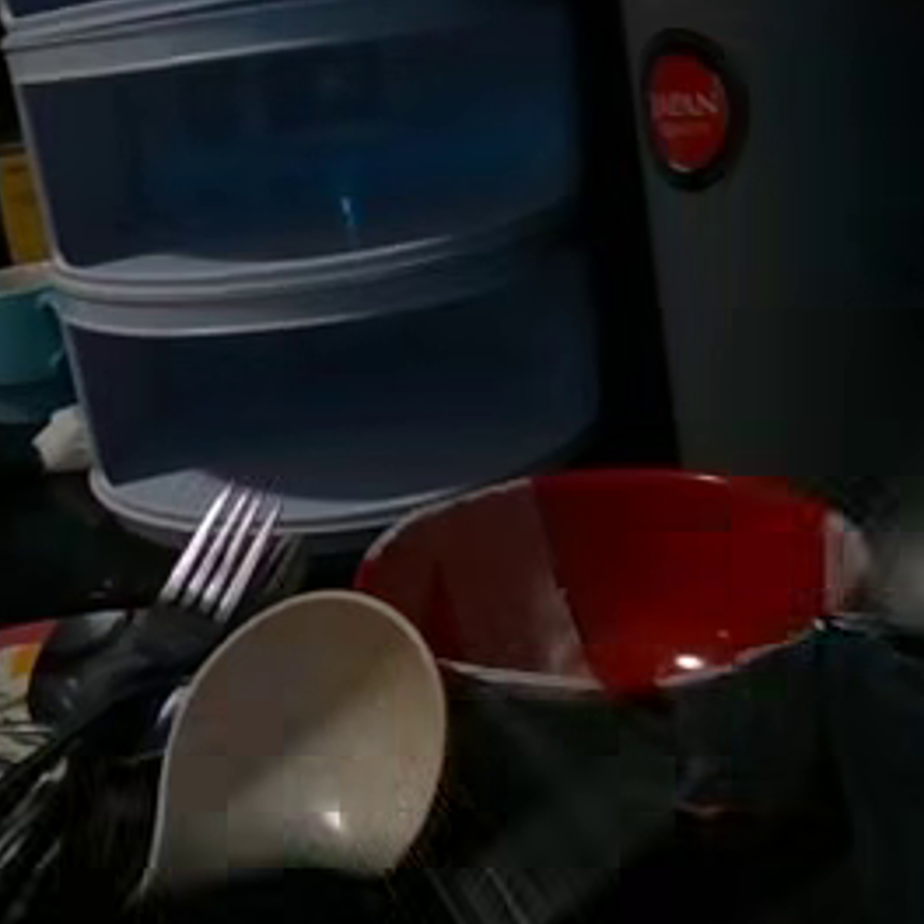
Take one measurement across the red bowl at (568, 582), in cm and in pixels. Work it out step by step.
Physical span: about 12.4 cm
Edges: (358, 582), (855, 582)
Span in the image = 855 - 358 = 497 px
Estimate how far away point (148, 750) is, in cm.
38.0
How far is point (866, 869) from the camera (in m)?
0.10
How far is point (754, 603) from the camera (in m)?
0.38
